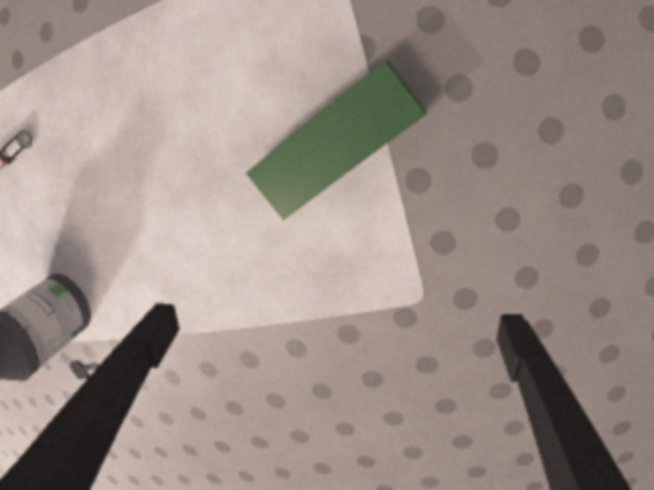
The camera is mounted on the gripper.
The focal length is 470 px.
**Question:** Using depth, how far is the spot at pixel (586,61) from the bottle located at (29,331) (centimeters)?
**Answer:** Roughly 49.8 centimeters.

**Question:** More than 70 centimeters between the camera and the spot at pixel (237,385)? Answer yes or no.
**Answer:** no

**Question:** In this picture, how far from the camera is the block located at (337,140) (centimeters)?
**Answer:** Maybe 29.4 centimeters.

